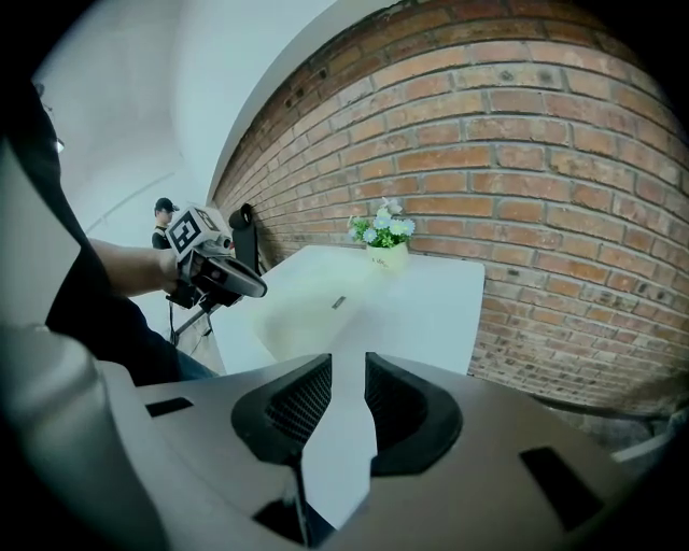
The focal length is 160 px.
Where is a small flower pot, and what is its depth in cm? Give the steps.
Location: (393, 258)
Edge pixels: (370, 259), (408, 256)
Size in the image = sqrt((408 - 370)^2 + (259 - 256)^2) = 38 px
True size ≈ 11.1 cm
Distance from the camera = focal length * true size / size in the image = 160 * 11.1 / 38 = 46.7 cm
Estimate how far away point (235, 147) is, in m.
0.720
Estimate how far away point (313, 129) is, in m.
0.453
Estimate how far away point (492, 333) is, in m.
0.464
